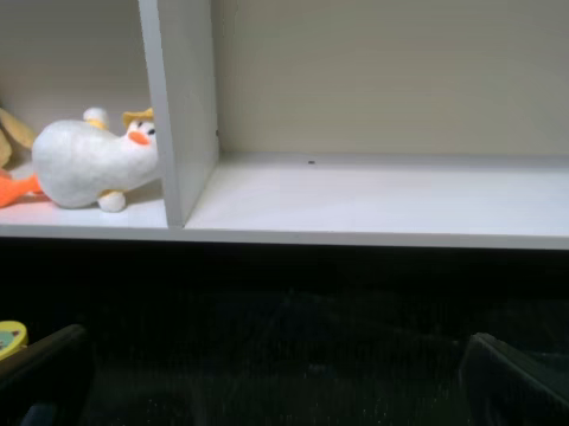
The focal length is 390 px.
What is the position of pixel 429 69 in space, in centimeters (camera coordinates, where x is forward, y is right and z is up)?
(43.5, 16.2, 16.0)

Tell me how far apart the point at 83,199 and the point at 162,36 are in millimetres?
158

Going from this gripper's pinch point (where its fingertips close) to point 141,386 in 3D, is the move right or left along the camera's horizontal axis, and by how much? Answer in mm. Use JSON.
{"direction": "left", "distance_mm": 105}

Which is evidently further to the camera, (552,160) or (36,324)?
(552,160)

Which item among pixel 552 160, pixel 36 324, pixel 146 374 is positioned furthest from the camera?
pixel 552 160

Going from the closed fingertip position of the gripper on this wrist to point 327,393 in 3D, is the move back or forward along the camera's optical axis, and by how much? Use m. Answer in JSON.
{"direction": "forward", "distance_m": 0.181}

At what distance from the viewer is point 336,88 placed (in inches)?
17.58

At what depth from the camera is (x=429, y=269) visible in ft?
1.343

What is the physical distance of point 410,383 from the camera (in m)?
0.287

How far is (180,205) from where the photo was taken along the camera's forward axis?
319 millimetres

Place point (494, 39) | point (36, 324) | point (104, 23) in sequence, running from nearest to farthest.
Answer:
point (36, 324)
point (104, 23)
point (494, 39)

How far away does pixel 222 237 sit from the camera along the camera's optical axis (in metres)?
0.323

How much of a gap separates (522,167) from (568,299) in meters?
0.158

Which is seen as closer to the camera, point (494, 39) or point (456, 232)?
point (456, 232)

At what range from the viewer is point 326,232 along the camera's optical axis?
319 mm

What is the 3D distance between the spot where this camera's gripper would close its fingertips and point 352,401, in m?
0.209

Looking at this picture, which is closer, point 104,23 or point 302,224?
point 302,224

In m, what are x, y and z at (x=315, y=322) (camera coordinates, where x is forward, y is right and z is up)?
(0.343, 0.028, -0.097)

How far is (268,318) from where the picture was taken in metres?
0.348

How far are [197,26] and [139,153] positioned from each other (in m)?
0.131

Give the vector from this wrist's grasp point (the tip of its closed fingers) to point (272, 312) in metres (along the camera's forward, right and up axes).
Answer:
(0.255, -0.010, -0.060)

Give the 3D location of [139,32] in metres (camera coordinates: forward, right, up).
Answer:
(0.389, -0.147, 0.183)

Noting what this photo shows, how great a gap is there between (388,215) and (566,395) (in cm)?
27.9

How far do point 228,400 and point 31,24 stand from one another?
409 millimetres

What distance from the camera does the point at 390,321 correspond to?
0.345 meters

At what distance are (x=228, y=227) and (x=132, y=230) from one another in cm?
8.0

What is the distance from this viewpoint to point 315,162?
0.457 meters
